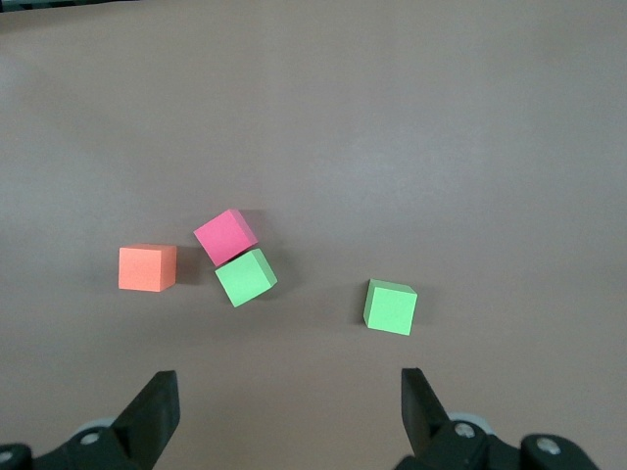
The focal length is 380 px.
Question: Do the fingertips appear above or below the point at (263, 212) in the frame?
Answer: Below

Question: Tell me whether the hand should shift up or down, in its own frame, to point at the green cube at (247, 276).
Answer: Down

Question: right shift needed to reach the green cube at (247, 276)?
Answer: No

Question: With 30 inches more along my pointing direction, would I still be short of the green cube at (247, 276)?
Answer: No

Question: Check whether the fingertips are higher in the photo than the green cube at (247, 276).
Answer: No

